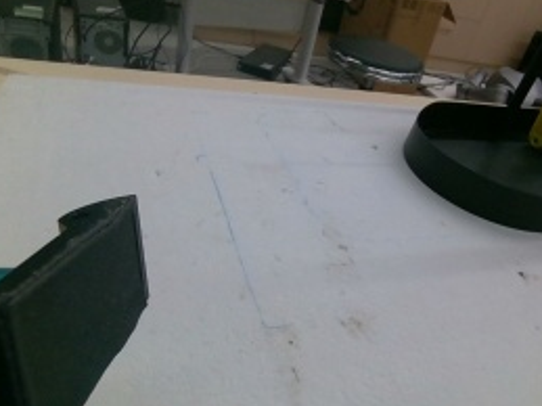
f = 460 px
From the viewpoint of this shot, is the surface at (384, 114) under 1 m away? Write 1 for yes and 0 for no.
1

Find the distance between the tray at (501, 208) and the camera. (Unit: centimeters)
31.2 cm

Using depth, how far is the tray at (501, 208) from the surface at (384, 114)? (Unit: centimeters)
19.4 cm

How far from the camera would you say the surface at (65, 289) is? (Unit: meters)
0.066 m

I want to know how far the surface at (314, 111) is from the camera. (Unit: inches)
17.2 in

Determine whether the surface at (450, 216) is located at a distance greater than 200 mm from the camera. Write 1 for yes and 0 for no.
1

